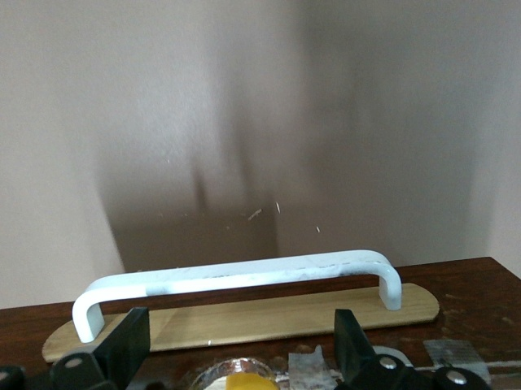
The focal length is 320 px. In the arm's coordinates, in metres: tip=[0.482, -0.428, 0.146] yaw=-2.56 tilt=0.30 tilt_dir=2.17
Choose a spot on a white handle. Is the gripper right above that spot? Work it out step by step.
White handle: pixel (236, 281)
Where the gripper would land: (250, 202)
Offset right in the image ~ -0.004 m
Offset up in the image ~ 0.014 m (measured parallel to the ground, though from here the point appears below the landing spot)
Image right, in the arm's axes = (cos(yaw), sin(yaw)) = (cos(-2.56), sin(-2.56)) = (-0.836, -0.549)
Image up, in the arm's axes = (-sin(yaw), cos(yaw)) = (0.549, -0.836)
Move = offset right * image right + offset up * image up = -0.004 * (-0.836, -0.549) + 0.014 * (0.549, -0.836) = (0.011, -0.010) m
Target = tip + move = (0.482, -0.428) + (0.011, -0.010) = (0.493, -0.438) m
Length of the move = sqrt(0.011**2 + (-0.010)**2) = 0.015 m
Lined up (within 0.02 m)? 0.015 < 0.02, so yes
